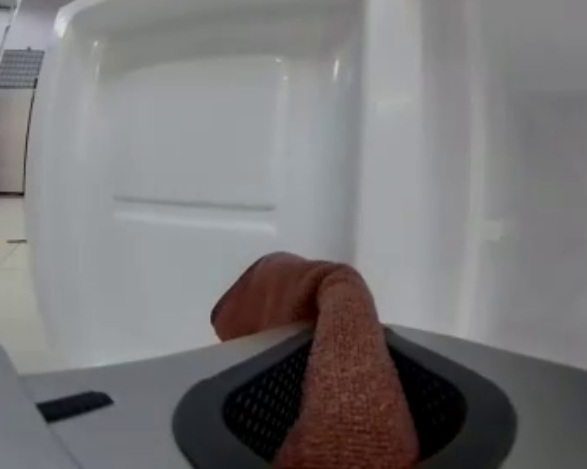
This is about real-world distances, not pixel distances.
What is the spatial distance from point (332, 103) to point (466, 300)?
142 mm

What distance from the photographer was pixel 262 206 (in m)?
0.169

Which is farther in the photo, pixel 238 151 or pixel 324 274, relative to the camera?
pixel 238 151

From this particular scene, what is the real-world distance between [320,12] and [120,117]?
17.4 centimetres

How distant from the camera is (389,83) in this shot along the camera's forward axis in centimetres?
10.7

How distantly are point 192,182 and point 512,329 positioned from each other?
0.968ft

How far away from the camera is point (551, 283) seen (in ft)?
0.538

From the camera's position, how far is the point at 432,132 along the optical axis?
107 millimetres

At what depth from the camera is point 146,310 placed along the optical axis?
8.09 inches

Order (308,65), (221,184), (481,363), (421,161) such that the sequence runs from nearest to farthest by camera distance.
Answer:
(481,363), (421,161), (308,65), (221,184)

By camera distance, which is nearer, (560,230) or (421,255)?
(421,255)

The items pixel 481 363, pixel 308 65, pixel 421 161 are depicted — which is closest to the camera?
pixel 481 363

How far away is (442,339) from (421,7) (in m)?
0.164

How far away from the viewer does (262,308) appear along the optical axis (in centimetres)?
13.7

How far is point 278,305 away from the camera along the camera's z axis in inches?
5.02

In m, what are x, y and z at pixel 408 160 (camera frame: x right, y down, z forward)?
(0.054, -0.035, 0.111)

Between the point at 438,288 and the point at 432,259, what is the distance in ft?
0.057

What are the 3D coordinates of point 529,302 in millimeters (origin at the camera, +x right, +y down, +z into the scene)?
(204, 72, 173)

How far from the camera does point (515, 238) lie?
0.541 feet

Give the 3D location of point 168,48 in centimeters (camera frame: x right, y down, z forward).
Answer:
(-10.5, -13.8, 16.6)

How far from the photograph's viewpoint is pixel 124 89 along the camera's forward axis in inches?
7.04

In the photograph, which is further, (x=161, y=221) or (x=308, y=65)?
(x=161, y=221)

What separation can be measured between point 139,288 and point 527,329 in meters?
0.339
